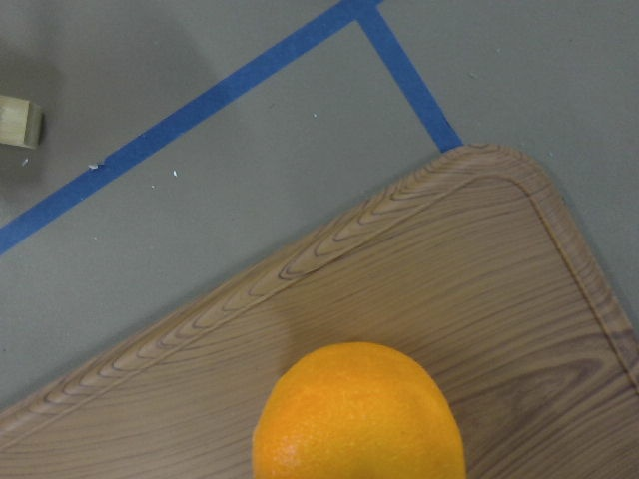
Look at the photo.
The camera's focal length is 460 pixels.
The depth at the orange at (360, 415) is 5.6 inches.
Pixel (67, 95) sits 8.0 inches from the camera.
Measured from the camera, pixel (74, 410) is 7.7 inches away.
